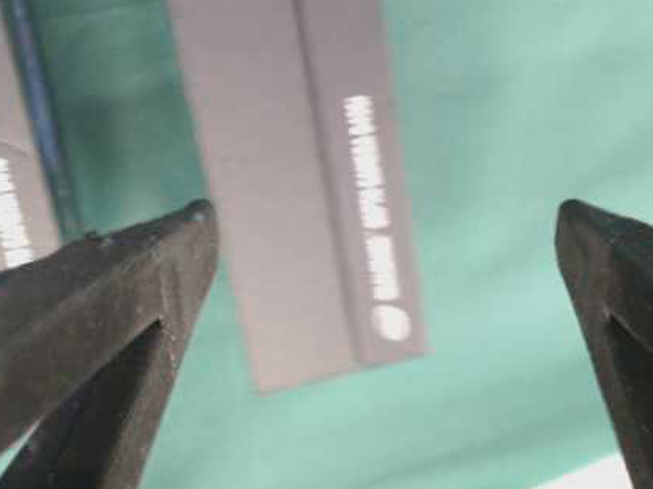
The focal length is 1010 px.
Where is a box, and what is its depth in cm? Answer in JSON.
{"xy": [286, 128], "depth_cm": 25.5}
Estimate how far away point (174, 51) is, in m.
0.33
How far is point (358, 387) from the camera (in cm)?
40.1
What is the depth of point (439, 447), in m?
0.42
